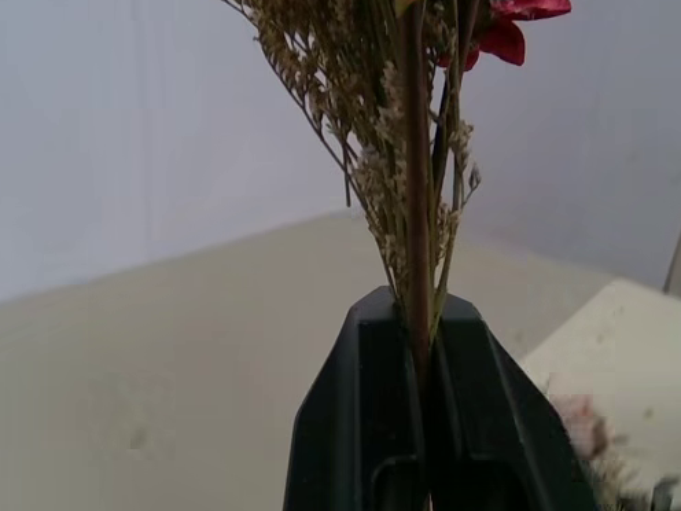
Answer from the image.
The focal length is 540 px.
Please tell me whether pixel column 131, row 272 or pixel column 624, row 463 is farther from the camera.
pixel column 131, row 272

camera to pixel column 109, row 423 distance pls
Use mm. No need to be exact.
369

Distance from camera to pixel column 276, row 10: does it exceed 50 mm? Answer yes or no.
yes

What depth does the camera see pixel column 445, row 72 at? Use mm. No need to be exact.
74

For this image, determine the depth of pixel column 133, row 36. Use mm. No need to be exact.
536

Check whether the distance from the camera to pixel column 164, row 458 exceeds 600 mm. Answer yes or no.
no

I want to know how far pixel column 131, row 272 is from pixel column 133, row 36. Use mm. No need to be exact.
251

